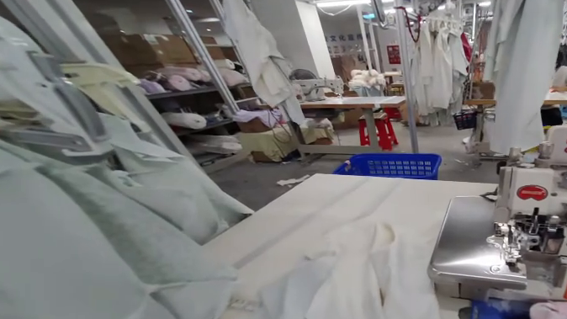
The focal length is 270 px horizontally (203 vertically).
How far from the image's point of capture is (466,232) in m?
0.303

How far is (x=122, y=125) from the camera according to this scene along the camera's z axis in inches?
24.94

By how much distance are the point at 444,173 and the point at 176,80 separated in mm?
3331

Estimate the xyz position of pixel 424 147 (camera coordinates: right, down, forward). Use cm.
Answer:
(151.8, -24.9, 297.2)

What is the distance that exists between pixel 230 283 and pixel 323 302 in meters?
0.128

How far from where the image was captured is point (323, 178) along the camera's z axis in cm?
84.6

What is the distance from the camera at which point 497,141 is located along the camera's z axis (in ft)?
2.738

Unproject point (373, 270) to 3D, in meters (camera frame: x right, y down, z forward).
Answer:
(0.114, 0.219, 0.382)

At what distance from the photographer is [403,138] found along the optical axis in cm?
345.5

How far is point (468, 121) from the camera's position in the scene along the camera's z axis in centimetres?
202.9

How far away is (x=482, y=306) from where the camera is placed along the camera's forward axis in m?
0.265

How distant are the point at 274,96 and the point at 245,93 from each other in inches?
119.82

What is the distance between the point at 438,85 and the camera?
2.324 meters

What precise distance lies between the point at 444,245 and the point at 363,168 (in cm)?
199.7

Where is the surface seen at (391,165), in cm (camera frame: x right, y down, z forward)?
(80.4, 4.1, 217.0)

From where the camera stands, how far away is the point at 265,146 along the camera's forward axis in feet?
11.430
